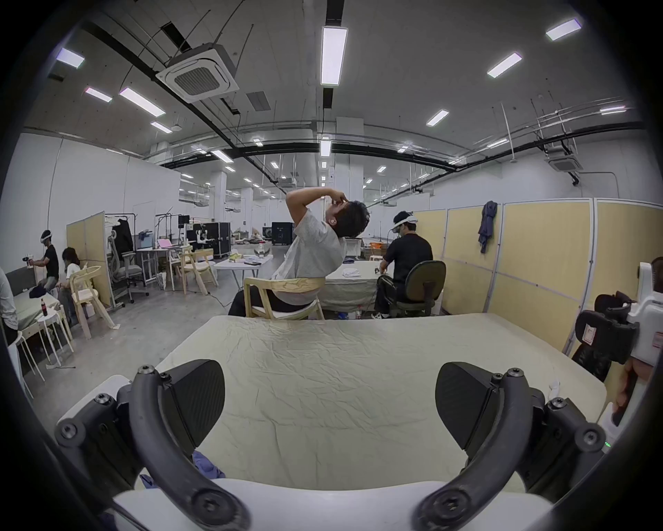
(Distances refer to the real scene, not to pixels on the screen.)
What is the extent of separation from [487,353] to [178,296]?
3.63m

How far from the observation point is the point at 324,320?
1.12 m

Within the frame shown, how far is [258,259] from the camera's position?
171.5 centimetres

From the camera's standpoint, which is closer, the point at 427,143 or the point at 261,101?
the point at 261,101

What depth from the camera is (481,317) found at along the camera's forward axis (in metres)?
1.09

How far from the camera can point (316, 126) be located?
16.662ft

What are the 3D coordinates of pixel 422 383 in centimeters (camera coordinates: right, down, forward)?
(33.4, 42.8, 59.1)

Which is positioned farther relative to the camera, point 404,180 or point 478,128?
point 404,180

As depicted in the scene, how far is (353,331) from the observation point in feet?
3.29

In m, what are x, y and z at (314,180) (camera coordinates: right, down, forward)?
(-0.755, -3.824, 8.162)

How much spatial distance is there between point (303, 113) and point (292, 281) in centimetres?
693.6

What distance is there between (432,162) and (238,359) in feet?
24.83

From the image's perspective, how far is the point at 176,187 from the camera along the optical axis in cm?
472.8

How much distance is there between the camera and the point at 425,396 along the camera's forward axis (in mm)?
527

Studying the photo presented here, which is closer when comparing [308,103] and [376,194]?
[308,103]

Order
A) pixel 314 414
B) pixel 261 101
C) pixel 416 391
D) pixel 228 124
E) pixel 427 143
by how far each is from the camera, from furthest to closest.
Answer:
pixel 427 143 > pixel 228 124 > pixel 261 101 > pixel 416 391 > pixel 314 414

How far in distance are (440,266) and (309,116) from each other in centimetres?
692.8

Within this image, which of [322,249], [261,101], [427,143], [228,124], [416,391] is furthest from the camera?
[427,143]

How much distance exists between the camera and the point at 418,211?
3.08 meters

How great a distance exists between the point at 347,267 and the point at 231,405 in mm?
2265

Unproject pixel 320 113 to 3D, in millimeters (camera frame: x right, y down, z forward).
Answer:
(-405, -5374, 5551)

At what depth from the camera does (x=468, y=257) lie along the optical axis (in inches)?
74.40

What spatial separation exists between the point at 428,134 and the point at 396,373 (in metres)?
8.84
